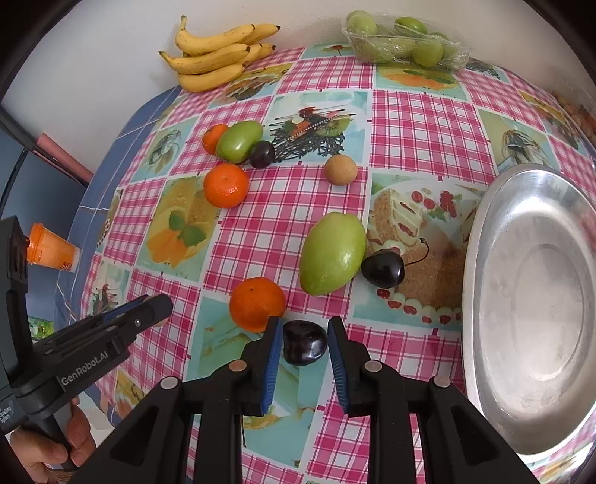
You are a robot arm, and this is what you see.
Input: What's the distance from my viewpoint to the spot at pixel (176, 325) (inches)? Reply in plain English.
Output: In this image, the depth of the spot at pixel (176, 325) is roughly 7.2 inches.
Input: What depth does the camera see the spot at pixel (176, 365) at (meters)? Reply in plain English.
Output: The distance between the lens and the spot at pixel (176, 365) is 0.171 meters.
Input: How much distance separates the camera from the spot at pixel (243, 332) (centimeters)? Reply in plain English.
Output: The estimated depth of the spot at pixel (243, 332) from the camera is 16.4 centimeters.
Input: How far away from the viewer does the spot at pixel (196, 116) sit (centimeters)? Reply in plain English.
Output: The spot at pixel (196, 116) lies at roughly 28.4 centimeters from the camera.
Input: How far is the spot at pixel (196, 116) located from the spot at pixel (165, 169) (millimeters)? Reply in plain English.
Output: The spot at pixel (165, 169) lies at a distance from the spot at pixel (196, 116) of about 109 millimeters.
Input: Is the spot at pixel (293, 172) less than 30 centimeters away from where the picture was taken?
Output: yes
